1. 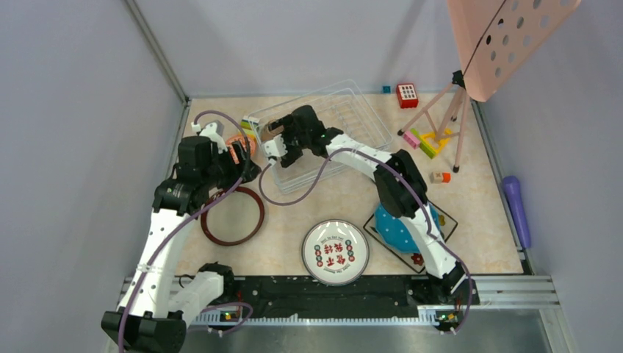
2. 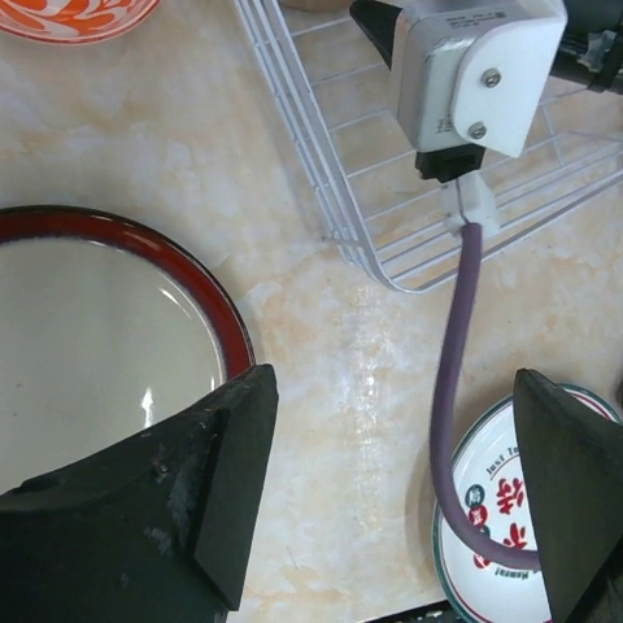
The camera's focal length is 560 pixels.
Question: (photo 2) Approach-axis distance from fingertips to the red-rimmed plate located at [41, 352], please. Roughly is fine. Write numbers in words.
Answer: Four inches

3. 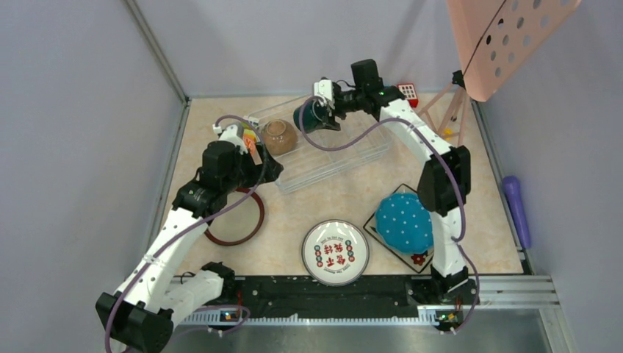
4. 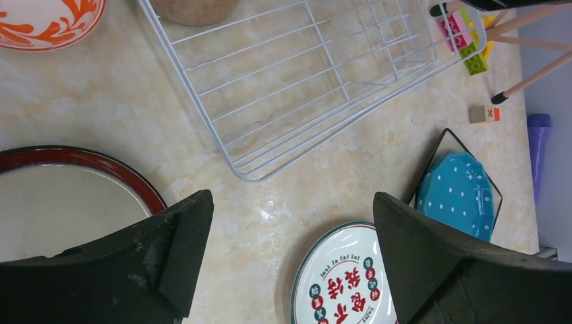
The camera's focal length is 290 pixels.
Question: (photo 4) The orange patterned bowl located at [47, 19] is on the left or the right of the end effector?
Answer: Left

